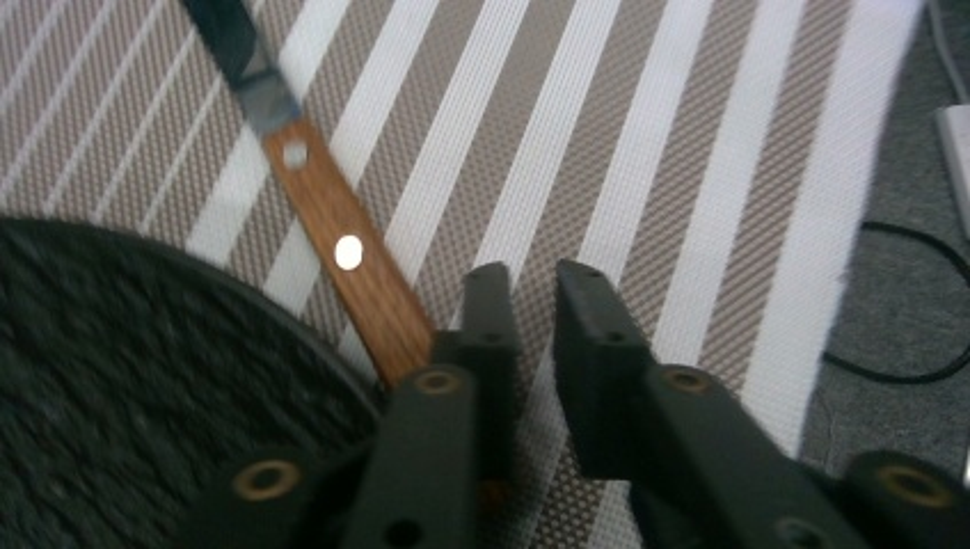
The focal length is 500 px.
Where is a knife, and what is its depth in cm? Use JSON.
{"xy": [378, 300], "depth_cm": 9.1}
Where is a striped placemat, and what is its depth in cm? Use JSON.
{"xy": [634, 136], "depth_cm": 12.4}
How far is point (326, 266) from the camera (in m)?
0.098
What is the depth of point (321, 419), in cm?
9.3
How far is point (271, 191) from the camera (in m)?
0.123
